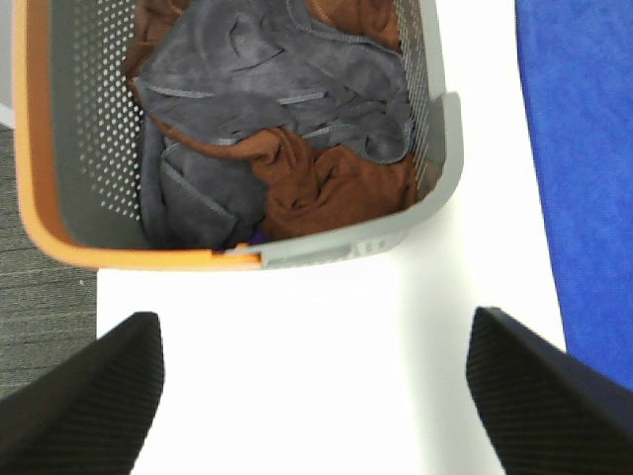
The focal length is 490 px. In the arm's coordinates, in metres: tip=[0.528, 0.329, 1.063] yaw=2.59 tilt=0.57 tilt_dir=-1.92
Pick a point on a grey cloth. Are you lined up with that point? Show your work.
Grey cloth: at (203, 202)
Where the gripper would land: (351, 321)
Offset right in the picture ≈ -0.124 m
Offset up in the picture ≈ 0.098 m
Picture right, in the arm's axes = (cos(yaw), sin(yaw)) = (cos(2.59), sin(2.59)) = (-0.852, 0.524)
Picture up, in the arm's axes = (-sin(yaw), cos(yaw)) = (-0.524, -0.852)
Move = offset right × picture right + offset up × picture up = -0.124 × (-0.852, 0.524) + 0.098 × (-0.524, -0.852) = (0.054, -0.148) m
Goal = tip + move = (0.528, 0.329) + (0.054, -0.148) = (0.582, 0.181) m
Length of the move = √(0.054² + (-0.148)²) = 0.158 m
Lined up (within 0.02 m)? 0.158 ≥ 0.02, so no
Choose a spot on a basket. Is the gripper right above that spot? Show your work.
Basket: at (77, 116)
Where the gripper would land: (351, 321)
Offset right in the picture ≈ -0.194 m
Offset up in the picture ≈ 0.146 m
Picture right, in the arm's axes = (cos(yaw), sin(yaw)) = (cos(2.59), sin(2.59)) = (-0.852, 0.524)
Picture up, in the arm's axes = (-sin(yaw), cos(yaw)) = (-0.524, -0.852)
Move = offset right × picture right + offset up × picture up = -0.194 × (-0.852, 0.524) + 0.146 × (-0.524, -0.852) = (0.089, -0.226) m
Goal = tip + move = (0.528, 0.329) + (0.089, -0.226) = (0.617, 0.103) m
Length of the move = √(0.089² + (-0.226)²) = 0.243 m
Lined up (within 0.02 m)? 0.243 ≥ 0.02, so no
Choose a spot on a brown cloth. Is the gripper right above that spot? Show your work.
Brown cloth: at (372, 19)
Where the gripper would land: (351, 321)
Offset right in the picture ≈ 0.021 m
Offset up in the picture ≈ 0.266 m
Picture right, in the arm's axes = (cos(yaw), sin(yaw)) = (cos(2.59), sin(2.59)) = (-0.852, 0.524)
Picture up, in the arm's axes = (-sin(yaw), cos(yaw)) = (-0.524, -0.852)
Move = offset right × picture right + offset up × picture up = 0.021 × (-0.852, 0.524) + 0.266 × (-0.524, -0.852) = (-0.157, -0.216) m
Goal = tip + move = (0.528, 0.329) + (-0.157, -0.216) = (0.371, 0.113) m
Length of the move = √((-0.157)² + (-0.216)²) = 0.267 m
Lined up (within 0.02 m)? 0.267 ≥ 0.02, so no
